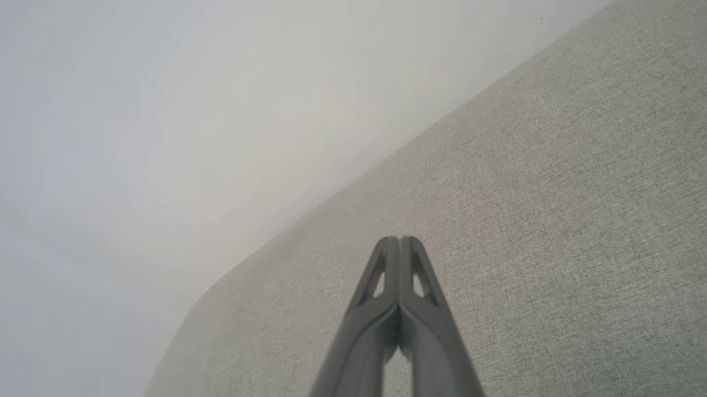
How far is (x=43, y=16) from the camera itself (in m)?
0.59

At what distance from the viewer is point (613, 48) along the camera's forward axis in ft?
0.87

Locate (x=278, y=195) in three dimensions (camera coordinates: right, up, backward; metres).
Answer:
(-0.156, 0.008, -0.822)

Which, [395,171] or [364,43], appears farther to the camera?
[364,43]

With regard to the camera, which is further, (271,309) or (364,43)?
(364,43)

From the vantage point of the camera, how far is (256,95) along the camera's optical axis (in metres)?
0.67

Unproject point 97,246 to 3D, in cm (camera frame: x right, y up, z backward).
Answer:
(-62.9, -11.8, -100.3)

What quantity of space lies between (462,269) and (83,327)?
3.789 ft

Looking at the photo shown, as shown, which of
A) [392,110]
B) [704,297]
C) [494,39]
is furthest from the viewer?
[392,110]

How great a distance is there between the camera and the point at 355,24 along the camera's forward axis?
564mm

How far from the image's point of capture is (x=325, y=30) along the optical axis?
1.895ft

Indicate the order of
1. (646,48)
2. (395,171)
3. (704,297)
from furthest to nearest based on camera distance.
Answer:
(395,171) → (646,48) → (704,297)

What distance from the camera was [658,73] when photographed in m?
0.22

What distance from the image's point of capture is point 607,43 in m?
0.27

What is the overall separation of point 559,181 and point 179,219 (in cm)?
87.2

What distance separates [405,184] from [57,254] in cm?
104.0

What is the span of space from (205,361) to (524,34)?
0.61 m

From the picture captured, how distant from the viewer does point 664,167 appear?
17.7cm

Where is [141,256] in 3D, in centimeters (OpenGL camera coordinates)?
(-53.7, -14.5, -103.0)

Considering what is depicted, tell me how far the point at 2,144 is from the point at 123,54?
1.103ft

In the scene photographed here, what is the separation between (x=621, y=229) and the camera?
17.5cm

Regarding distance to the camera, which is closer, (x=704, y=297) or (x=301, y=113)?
(x=704, y=297)

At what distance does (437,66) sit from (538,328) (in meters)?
0.49
